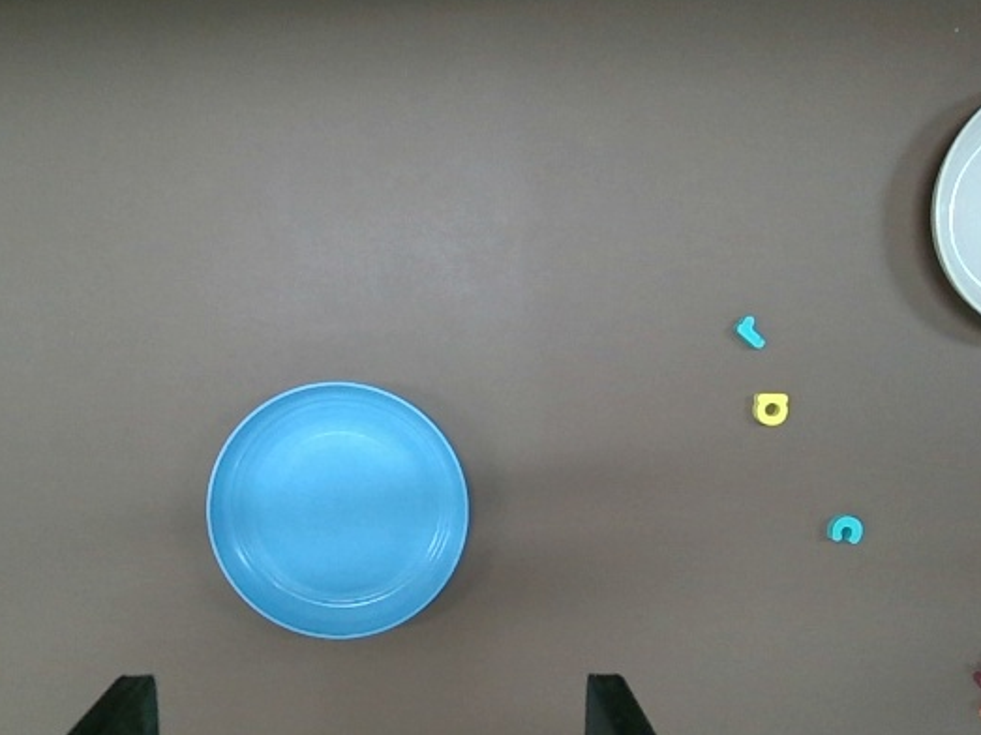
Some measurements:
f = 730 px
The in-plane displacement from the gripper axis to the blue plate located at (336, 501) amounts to 5.6 cm left and 4.1 cm down.
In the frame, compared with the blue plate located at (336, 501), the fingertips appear lower.
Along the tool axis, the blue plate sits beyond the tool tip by 40.4 cm.
